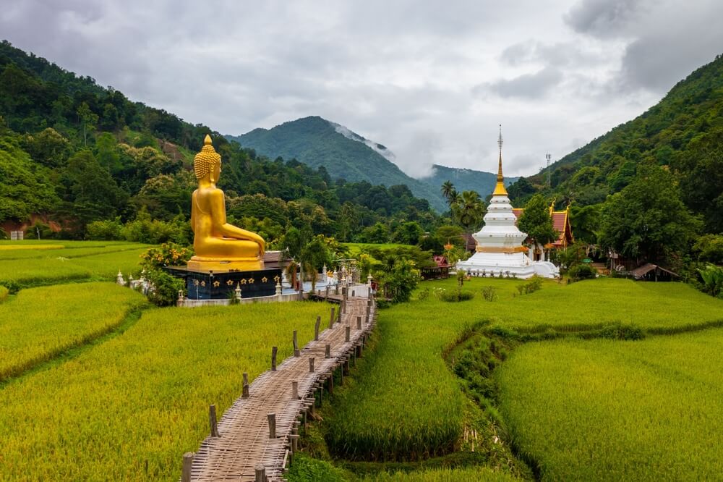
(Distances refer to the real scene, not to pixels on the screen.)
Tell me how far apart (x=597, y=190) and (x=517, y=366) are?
69491mm

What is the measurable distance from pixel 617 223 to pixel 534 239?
33.1ft

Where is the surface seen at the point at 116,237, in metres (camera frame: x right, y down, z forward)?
(-26.55, -0.43, 49.41)

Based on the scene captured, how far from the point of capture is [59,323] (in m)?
15.7

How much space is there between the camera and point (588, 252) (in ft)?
175

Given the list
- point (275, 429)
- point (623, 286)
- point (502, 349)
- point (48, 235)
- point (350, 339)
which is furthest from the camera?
point (48, 235)

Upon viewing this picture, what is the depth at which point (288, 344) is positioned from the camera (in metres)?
14.8

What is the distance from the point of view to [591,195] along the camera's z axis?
242ft

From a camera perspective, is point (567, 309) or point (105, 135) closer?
point (567, 309)

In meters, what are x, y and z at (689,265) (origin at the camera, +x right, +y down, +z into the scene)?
(24.46, 1.86, 33.97)

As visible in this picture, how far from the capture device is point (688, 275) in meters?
33.0

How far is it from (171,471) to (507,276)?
36948 millimetres

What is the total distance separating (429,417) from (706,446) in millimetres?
5903

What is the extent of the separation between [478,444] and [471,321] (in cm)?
971

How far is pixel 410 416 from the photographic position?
416 inches

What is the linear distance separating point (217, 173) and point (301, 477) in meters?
19.0

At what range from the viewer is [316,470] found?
8.40 meters

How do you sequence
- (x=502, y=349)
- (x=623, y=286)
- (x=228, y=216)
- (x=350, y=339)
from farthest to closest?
(x=228, y=216), (x=623, y=286), (x=502, y=349), (x=350, y=339)

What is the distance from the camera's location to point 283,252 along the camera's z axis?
26.3 metres

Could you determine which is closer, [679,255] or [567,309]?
[567,309]

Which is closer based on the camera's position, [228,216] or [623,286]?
[623,286]

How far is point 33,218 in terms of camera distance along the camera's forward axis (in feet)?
163

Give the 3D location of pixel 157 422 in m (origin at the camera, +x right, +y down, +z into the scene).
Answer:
(-4.03, 3.59, 9.02)
